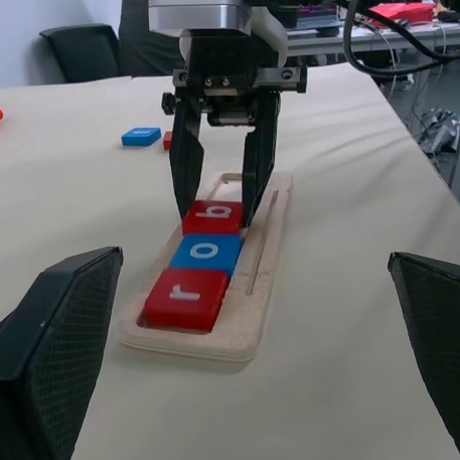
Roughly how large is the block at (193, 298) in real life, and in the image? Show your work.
True size ≈ 3.2 cm
Edges: (149, 295), (222, 301)
Apparent size = √((222 − 149)² + (301 − 295)²) = 73 px
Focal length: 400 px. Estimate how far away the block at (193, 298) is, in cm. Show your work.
Depth = focal length × true size / apparent size = 400 × 3.2 / 73 = 17.5 cm
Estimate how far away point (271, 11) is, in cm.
20.3
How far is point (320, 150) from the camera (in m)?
0.341
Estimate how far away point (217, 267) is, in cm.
18.5
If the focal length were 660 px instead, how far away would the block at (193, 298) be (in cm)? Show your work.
Depth = focal length × true size / apparent size = 660 × 3.2 / 73 = 28.9 cm
